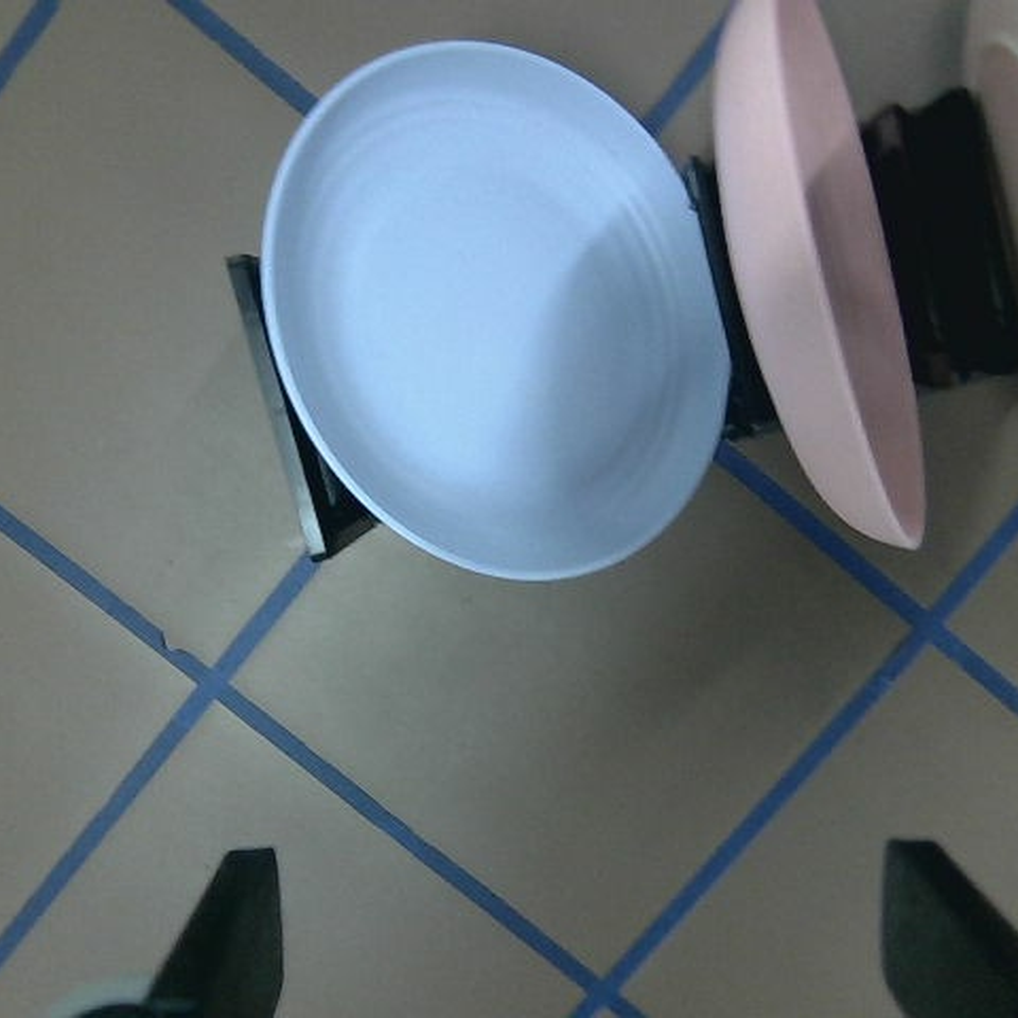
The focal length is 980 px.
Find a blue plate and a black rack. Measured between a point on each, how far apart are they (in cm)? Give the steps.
Blue plate: at (493, 321), depth ≈ 39.5 cm
Black rack: at (285, 446), depth ≈ 37.7 cm
Gap in the image plane ≈ 9.5 cm
Depth gap = 39.5 - 37.7 = 1.8 cm
Straight-line distance = √(gap in the image plane² + depth gap²) = √(9.5² + 1.8²) = 9.7 cm
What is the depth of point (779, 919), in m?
0.484
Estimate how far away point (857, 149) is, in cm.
39.0
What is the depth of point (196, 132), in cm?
43.4
